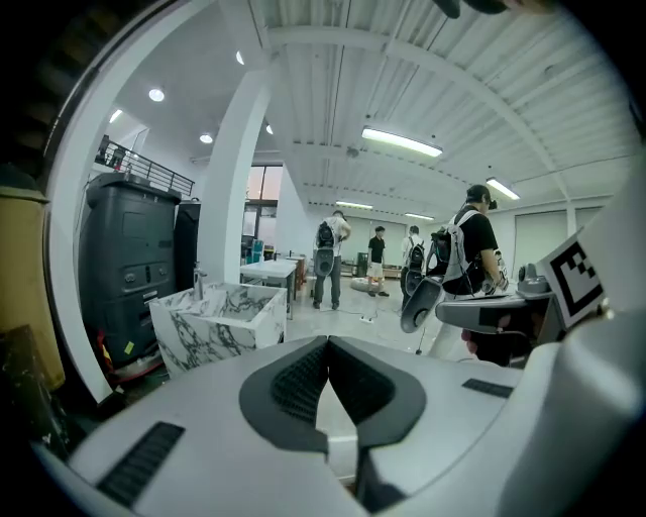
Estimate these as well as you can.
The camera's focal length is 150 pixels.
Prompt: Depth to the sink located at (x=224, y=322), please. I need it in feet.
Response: 1.3

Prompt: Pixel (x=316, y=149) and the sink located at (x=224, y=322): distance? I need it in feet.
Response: 9.8

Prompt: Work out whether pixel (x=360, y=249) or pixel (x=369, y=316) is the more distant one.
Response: pixel (x=360, y=249)

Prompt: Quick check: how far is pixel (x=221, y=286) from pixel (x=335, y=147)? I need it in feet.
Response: 9.2

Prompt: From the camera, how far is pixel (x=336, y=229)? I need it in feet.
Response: 8.0

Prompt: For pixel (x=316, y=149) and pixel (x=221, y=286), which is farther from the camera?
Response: pixel (x=316, y=149)

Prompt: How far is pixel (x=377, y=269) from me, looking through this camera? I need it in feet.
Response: 12.3

